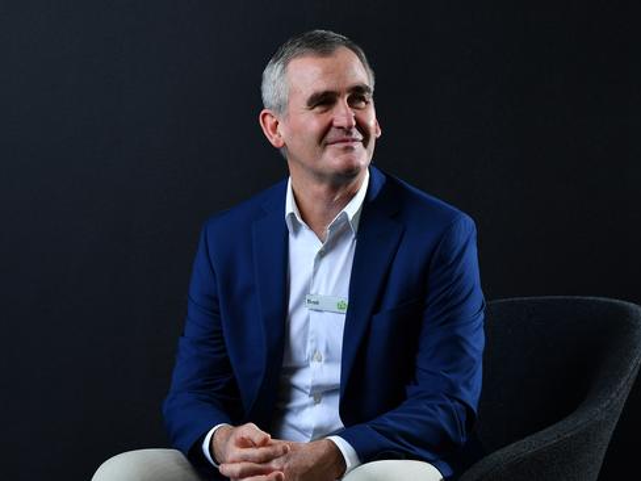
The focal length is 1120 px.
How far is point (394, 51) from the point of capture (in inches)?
131

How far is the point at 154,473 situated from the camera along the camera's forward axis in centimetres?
232

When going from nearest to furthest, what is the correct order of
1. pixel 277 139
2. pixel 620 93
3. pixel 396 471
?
pixel 396 471 < pixel 277 139 < pixel 620 93

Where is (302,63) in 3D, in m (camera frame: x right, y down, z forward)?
(-0.04, -0.39, 2.47)

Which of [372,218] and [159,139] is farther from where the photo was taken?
[159,139]

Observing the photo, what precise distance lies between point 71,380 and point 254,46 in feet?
3.80

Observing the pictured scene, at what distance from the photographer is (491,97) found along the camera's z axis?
3334 millimetres

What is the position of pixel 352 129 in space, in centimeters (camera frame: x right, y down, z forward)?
(7, -24, 242)

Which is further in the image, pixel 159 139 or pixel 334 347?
pixel 159 139

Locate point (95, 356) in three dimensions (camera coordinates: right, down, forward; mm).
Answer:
(-690, 356, 3417)

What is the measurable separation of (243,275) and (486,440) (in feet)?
2.50

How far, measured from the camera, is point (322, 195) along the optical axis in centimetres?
250

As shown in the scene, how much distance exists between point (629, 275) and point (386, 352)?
1262mm

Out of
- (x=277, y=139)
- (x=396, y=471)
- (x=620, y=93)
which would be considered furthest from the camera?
(x=620, y=93)

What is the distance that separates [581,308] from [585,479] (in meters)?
0.52

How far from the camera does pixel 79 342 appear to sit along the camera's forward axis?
341 centimetres

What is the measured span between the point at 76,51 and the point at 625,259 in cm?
175

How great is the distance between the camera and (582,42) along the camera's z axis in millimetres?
3306

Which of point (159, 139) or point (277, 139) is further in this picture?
point (159, 139)

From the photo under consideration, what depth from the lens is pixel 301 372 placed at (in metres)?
2.50

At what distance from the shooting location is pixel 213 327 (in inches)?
101

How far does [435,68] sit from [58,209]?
3.96 ft

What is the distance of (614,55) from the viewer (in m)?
3.30
